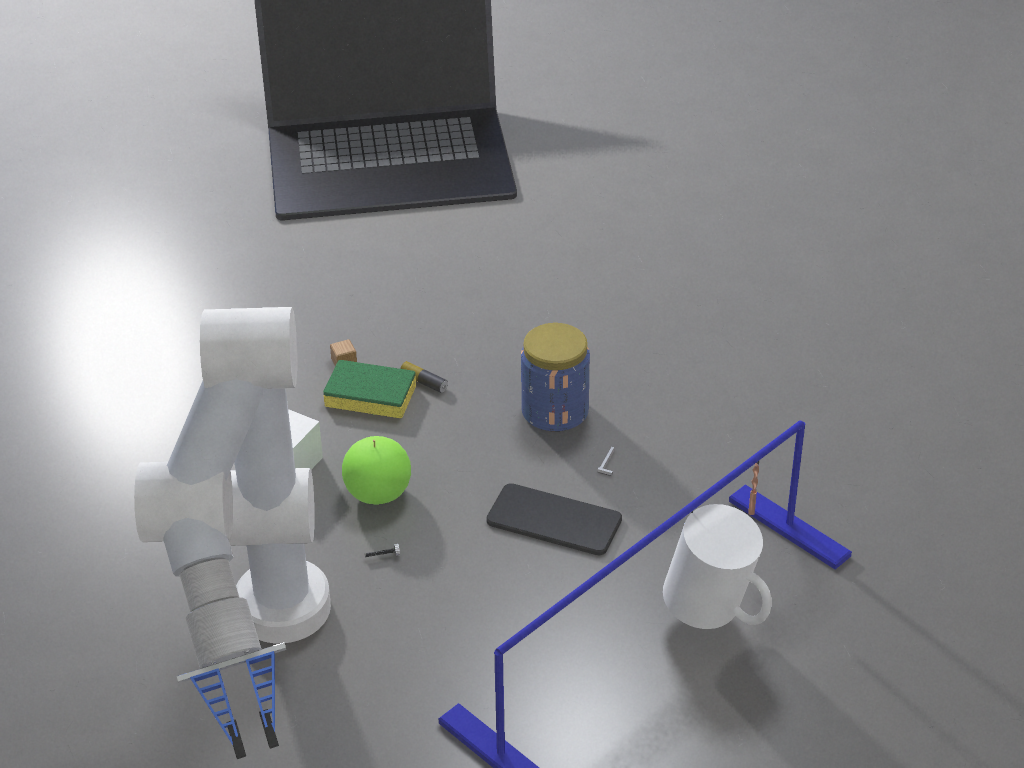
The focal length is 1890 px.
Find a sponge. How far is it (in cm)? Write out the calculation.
Pixel: (369, 388)
Endpoints: (328, 382), (411, 395)
Size in pixels = sqrt((411 - 328)^2 + (395 - 382)^2) = 84 px
Physical size ≈ 10.9 cm
Distance from the camera = focal length * physical size / size in pixels = 1890 * 10.9 / 84 = 245.2 cm
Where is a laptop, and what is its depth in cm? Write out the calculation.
Pixel: (381, 105)
Endpoints: (266, 110), (494, 89)
Size in pixels = sqrt((494 - 266)^2 + (110 - 89)^2) = 229 px
Physical size ≈ 34.9 cm
Distance from the camera = focal length * physical size / size in pixels = 1890 * 34.9 / 229 = 288.0 cm
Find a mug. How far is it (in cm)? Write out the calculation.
Pixel: (715, 568)
Endpoints: (709, 505), (719, 626)
Size in pixels = sqrt((719 - 709)^2 + (626 - 505)^2) = 121 px
Physical size ≈ 13.6 cm
Distance from the camera = focal length * physical size / size in pixels = 1890 * 13.6 / 121 = 212.4 cm
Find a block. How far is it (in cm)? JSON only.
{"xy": [343, 351], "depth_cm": 244.6}
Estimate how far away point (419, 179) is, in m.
2.767
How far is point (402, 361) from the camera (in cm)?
247.1
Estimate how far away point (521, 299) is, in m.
2.568
